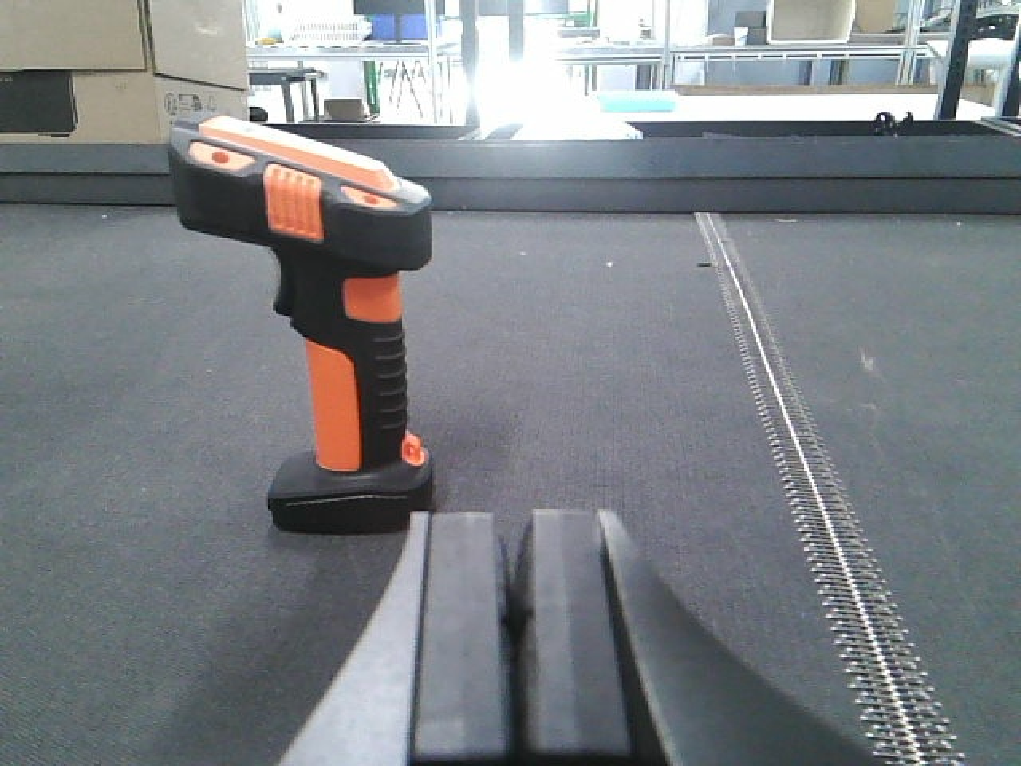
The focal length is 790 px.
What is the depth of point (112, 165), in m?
1.014
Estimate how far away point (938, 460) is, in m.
0.425
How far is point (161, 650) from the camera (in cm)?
31.1
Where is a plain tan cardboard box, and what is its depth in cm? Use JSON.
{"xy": [125, 107], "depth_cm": 101.5}
